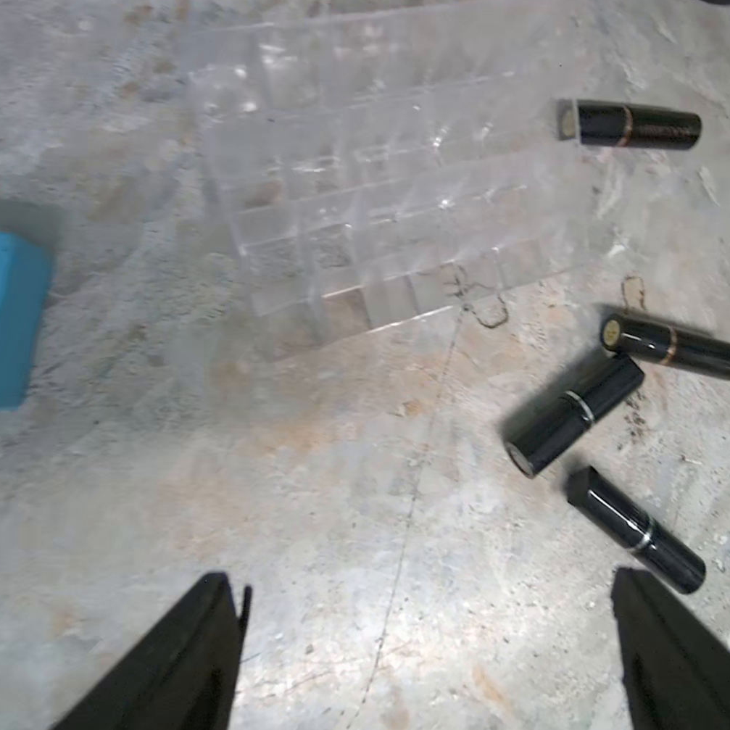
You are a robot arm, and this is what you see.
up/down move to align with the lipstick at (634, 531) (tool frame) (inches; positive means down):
4.0
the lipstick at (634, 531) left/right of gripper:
right
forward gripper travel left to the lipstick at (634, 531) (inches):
4.0
